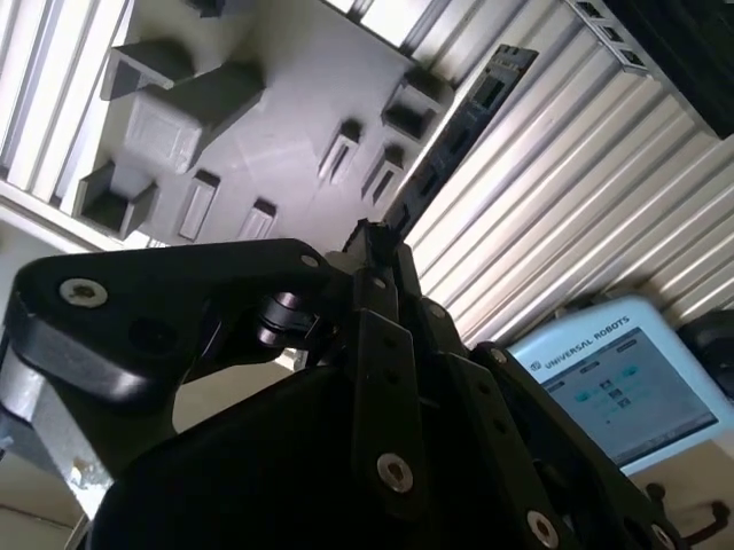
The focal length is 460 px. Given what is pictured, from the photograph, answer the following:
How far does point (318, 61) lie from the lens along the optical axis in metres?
0.299

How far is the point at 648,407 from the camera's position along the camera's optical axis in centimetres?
43.0

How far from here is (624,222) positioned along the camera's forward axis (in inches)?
14.24

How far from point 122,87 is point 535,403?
305mm

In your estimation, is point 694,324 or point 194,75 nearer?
point 194,75

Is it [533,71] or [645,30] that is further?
[533,71]

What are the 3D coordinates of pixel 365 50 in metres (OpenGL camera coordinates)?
(0.000, 0.146, -0.296)

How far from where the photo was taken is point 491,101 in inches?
5.40

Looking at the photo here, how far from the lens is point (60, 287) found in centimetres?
6.9

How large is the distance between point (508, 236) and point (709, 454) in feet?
6.420

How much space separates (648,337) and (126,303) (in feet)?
1.384

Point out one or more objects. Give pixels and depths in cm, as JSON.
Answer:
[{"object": "ram", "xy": [459, 127], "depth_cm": 14.7}]

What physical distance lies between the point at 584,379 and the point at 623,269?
0.107 metres

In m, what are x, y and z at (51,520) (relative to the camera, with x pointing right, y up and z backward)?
(-1.296, -1.017, -1.850)

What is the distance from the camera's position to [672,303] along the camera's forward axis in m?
0.401

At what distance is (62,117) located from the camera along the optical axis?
326mm

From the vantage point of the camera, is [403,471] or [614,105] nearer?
[403,471]

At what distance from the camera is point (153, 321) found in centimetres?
7.3
